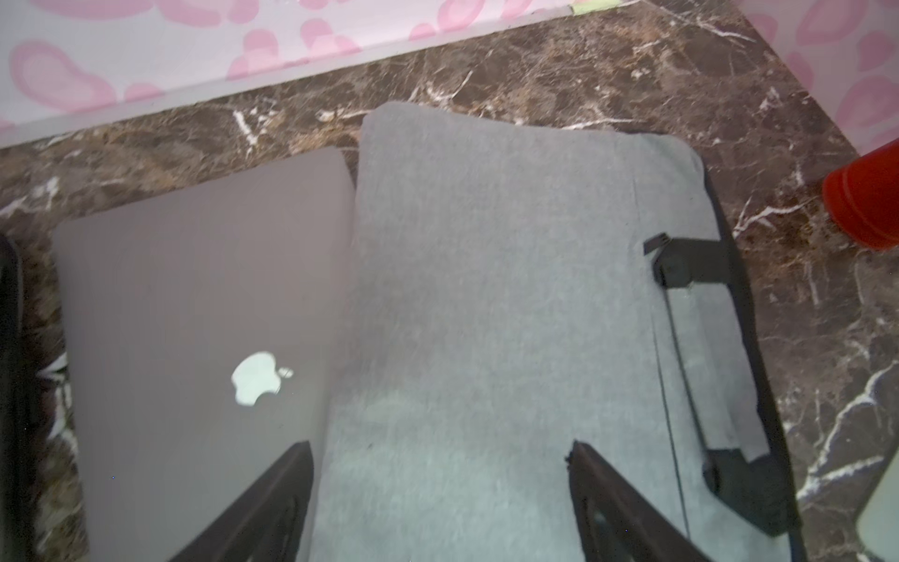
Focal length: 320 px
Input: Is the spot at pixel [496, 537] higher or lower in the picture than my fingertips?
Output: lower
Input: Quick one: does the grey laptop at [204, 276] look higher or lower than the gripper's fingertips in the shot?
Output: higher
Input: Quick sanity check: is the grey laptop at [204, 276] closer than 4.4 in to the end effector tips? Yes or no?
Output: no
